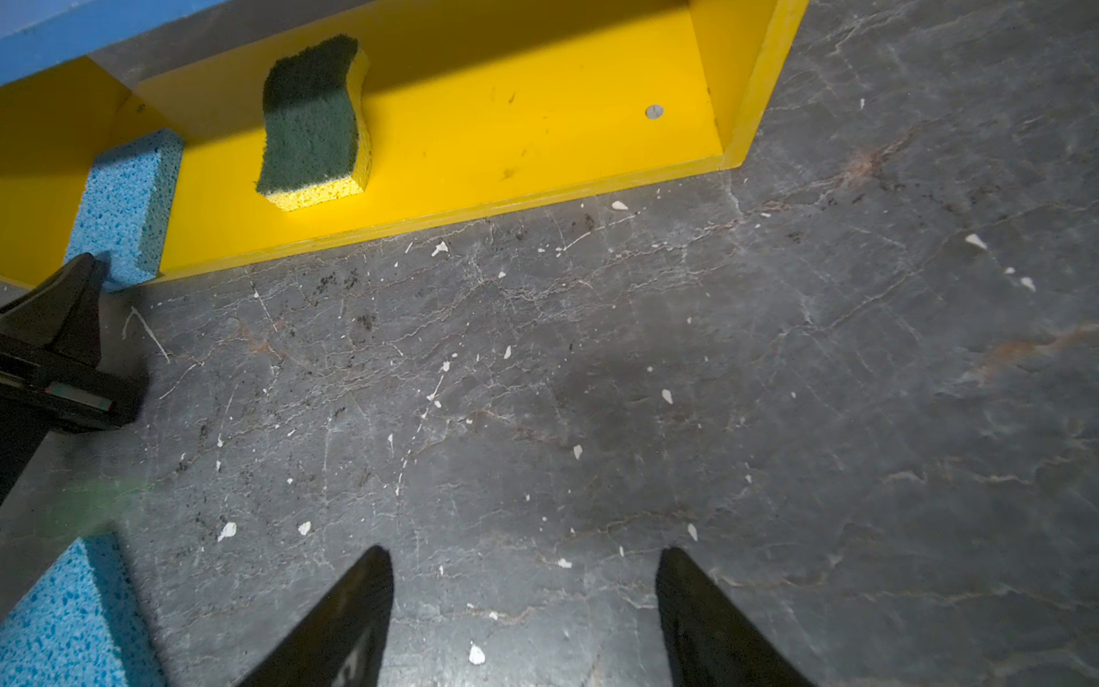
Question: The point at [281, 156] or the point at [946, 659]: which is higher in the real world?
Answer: The point at [281, 156].

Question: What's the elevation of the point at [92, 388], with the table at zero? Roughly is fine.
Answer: 3 cm.

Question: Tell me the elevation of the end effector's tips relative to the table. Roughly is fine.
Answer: 10 cm.

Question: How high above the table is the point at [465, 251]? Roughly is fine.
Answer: 0 cm.

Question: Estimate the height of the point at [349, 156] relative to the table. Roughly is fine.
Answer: 3 cm.

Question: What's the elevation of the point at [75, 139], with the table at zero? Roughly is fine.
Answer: 3 cm.

